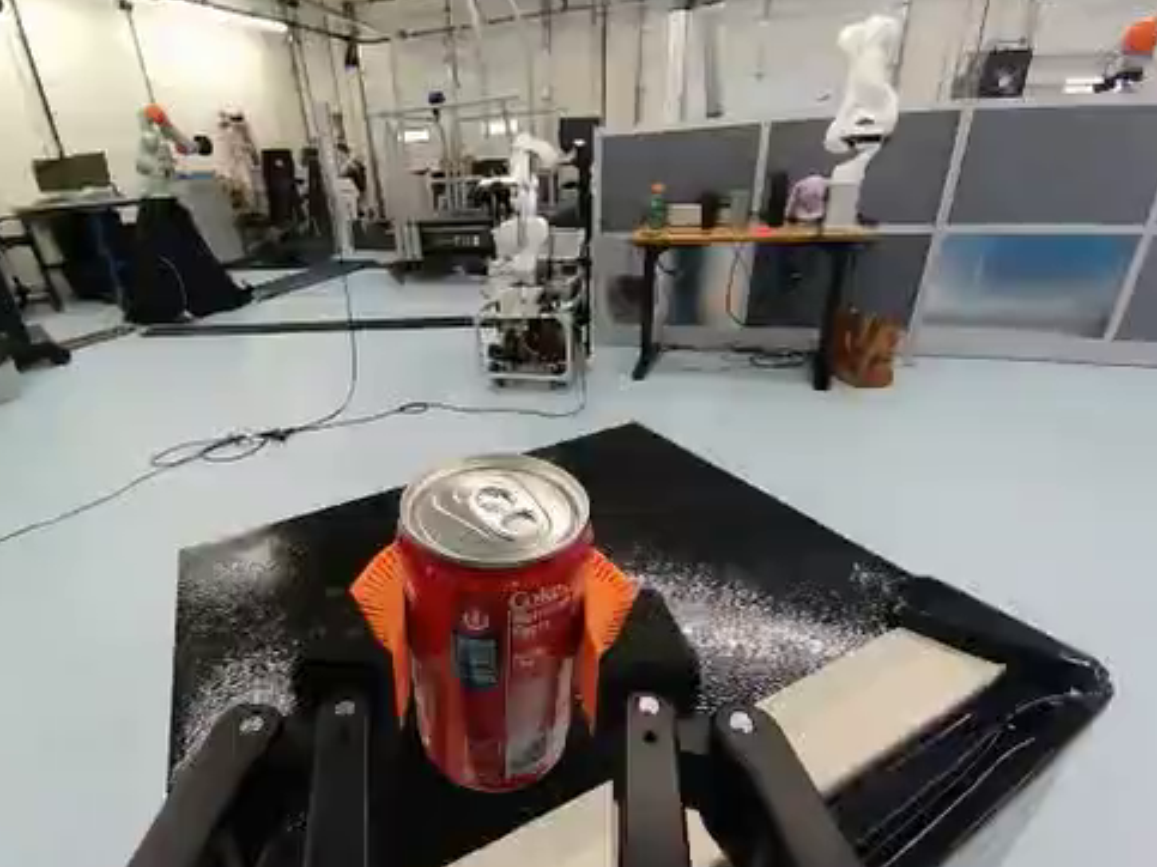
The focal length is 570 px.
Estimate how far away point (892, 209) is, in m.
2.903
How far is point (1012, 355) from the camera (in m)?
2.991
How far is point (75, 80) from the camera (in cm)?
547.5
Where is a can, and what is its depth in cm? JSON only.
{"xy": [492, 544], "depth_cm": 15.3}
